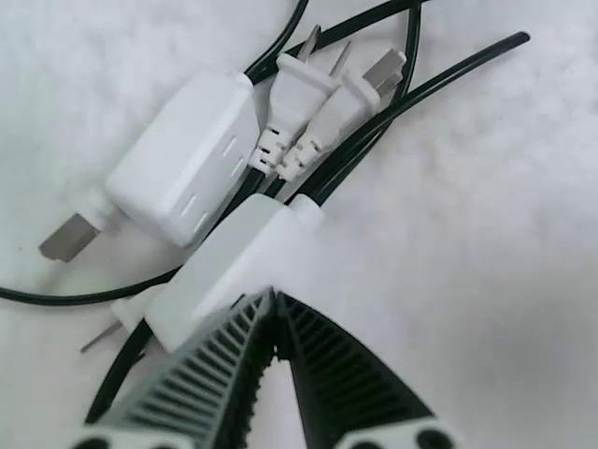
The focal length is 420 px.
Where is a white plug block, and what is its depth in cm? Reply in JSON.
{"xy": [173, 180], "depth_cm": 11.0}
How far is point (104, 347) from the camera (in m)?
0.139
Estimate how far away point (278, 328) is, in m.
0.115
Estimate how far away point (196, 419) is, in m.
0.081
